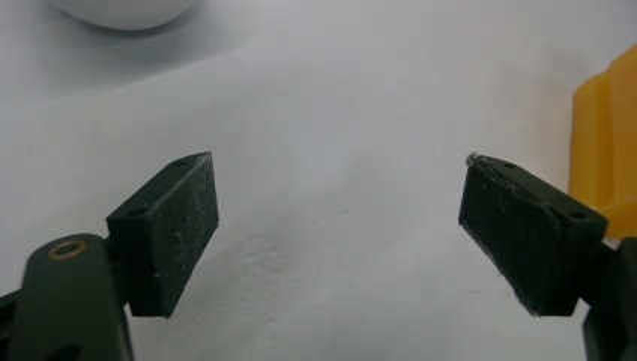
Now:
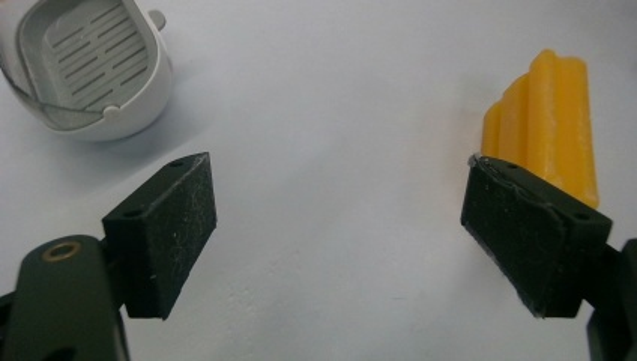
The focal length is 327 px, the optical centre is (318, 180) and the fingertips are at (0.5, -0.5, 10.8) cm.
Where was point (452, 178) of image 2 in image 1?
[540, 153]
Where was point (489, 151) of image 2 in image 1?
[589, 130]
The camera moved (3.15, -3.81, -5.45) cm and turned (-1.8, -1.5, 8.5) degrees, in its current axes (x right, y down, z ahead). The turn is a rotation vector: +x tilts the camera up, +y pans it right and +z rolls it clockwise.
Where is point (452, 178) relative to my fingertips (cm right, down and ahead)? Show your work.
In image 1: (540, 153)
Lens distortion: small
Corrected for the turn = (540, 153) rotated by (1.8, 1.5, -8.5) degrees = (546, 108)
Disparity in x = 546 − 452 = 94 px
Pixels from centre = 546 − 318 = 228 px
Depth = (focal length × move right − pixels from centre × move ahead) ÷ disparity = (327 × 3.15 − 228 × (-5.45)) ÷ 94 = (1030.05 − (-1242.6)) ÷ 94 = 2272.65 ÷ 94 = 24.2 cm
Right of the camera = (x − centre x) × depth ÷ focal length = (452 − 318) × 24.2 ÷ 327 = 9.9 cm
Down from the camera = (y − centre y) × depth ÷ focal length = (178 − 180) × 24.2 ÷ 327 = -0.1 cm
From the fingertips = (right, down, depth) − fingertips = (9.9, -0.1, 24.2) − (0.5, -0.5, 10.8) = (9.4, 0.4, 13.4) cm
Would the fingertips close on that exact spot? no
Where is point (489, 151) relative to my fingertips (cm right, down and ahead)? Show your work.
In image 1: (589, 130)
Lens distortion: small
Corrected for the turn = (589, 130) rotated by (1.8, 1.5, -8.5) degrees = (594, 77)
Disparity in x = 594 − 489 = 105 px
Pixels from centre = 594 − 318 = 276 px
Depth = (focal length × move right − pixels from centre × move ahead) ÷ disparity = (327 × 3.15 − 276 × (-5.45)) ÷ 105 = (1030.05 − (-1504.2)) ÷ 105 = 2534.25 ÷ 105 = 24.1 cm
Right of the camera = (x − centre x) × depth ÷ focal length = (489 − 318) × 24.1 ÷ 327 = 12.6 cm
Down from the camera = (y − centre y) × depth ÷ focal length = (151 − 180) × 24.1 ÷ 327 = -2.1 cm
From the fingertips = (right, down, depth) − fingertips = (12.6, -2.1, 24.1) − (0.5, -0.5, 10.8) = (12.1, -1.6, 13.3) cm
Would the fingertips close on that exact spot? no
